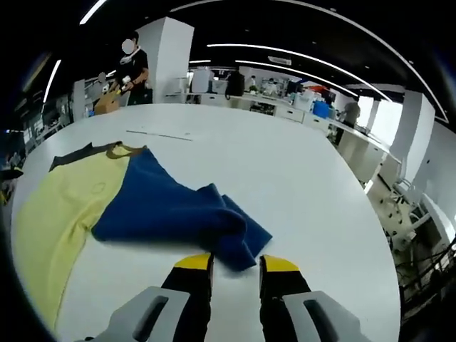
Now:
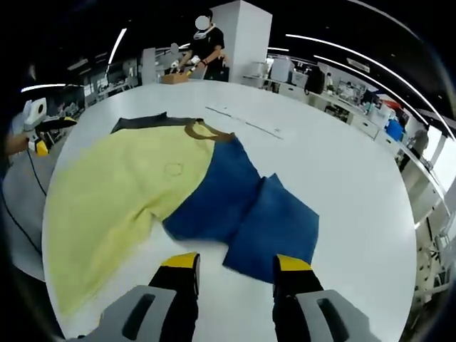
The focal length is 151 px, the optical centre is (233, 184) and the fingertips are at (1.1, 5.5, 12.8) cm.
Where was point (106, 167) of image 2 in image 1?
[48, 200]
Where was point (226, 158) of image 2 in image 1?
[140, 168]
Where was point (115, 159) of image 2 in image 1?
[53, 192]
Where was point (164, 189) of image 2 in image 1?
[91, 205]
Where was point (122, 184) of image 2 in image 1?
[61, 210]
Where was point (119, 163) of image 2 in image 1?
[57, 194]
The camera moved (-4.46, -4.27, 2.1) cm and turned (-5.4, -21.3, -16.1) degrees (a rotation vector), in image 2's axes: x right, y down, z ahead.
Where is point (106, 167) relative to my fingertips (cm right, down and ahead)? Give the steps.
Match in image 1: (48, 200)
Lens distortion: too large to triangulate
Estimated depth ~ 19.6 cm
Right of the camera ~ -22.5 cm
Down from the camera ~ -3.0 cm
From the fingertips = (right, down, depth) - fingertips = (-22.5, -3.0, 19.6) - (1.1, 5.5, 12.8) = (-23.6, -8.5, 6.8) cm
If I closed now, would that point be between the fingertips? no
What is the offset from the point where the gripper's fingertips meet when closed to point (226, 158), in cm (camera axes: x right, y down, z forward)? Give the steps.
Match in image 1: (140, 168)
Lens distortion: too large to triangulate
Estimated depth ~ 24.7 cm
Right of the camera = (x - centre x) * depth / focal length = (226 - 233) * 24.7 / 151 = -1.1 cm
Down from the camera = (y - centre y) * depth / focal length = (158 - 184) * 24.7 / 151 = -4.3 cm
From the fingertips = (right, down, depth) - fingertips = (-1.1, -4.3, 24.7) - (1.1, 5.5, 12.8) = (-2.2, -9.8, 11.9) cm
If I closed now, would that point be between the fingertips? no
